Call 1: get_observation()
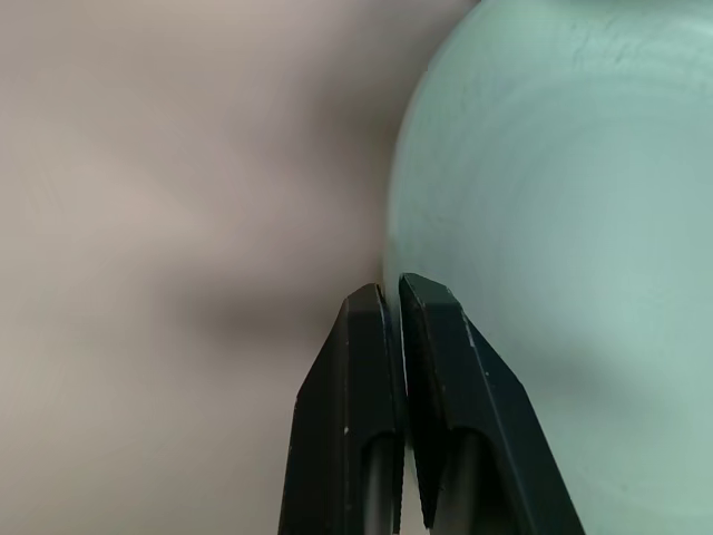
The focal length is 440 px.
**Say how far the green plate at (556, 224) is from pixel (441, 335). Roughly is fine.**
roughly 74 millimeters

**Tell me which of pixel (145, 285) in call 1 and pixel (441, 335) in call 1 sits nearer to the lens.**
pixel (441, 335) in call 1

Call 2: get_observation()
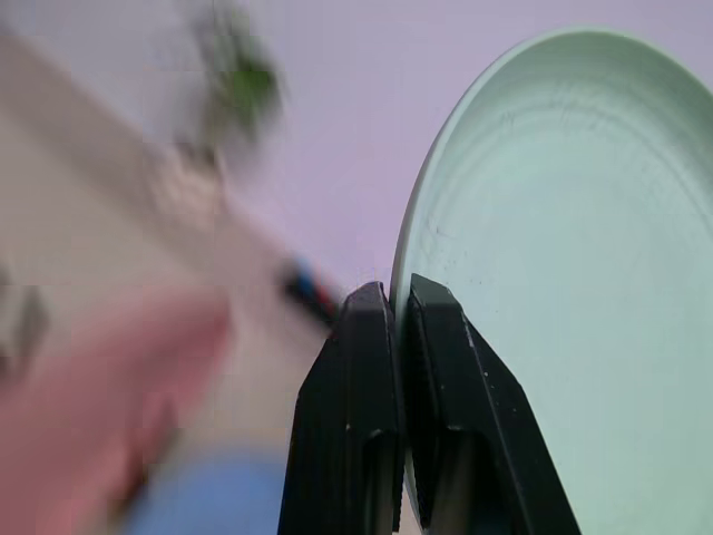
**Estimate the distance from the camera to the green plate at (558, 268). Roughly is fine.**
roughly 134 millimeters

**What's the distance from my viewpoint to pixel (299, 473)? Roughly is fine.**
roughly 58 millimeters

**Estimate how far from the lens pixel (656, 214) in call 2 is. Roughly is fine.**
roughly 160 millimeters

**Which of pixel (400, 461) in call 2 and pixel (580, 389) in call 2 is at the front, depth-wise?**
pixel (400, 461) in call 2

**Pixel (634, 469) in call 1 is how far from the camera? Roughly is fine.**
roughly 121 millimeters

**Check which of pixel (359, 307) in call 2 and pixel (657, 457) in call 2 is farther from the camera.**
pixel (657, 457) in call 2

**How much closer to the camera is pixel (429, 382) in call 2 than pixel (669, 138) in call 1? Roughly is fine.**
72 millimeters

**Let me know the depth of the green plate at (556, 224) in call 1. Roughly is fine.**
roughly 125 millimeters

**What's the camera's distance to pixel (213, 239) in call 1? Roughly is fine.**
roughly 123 millimeters

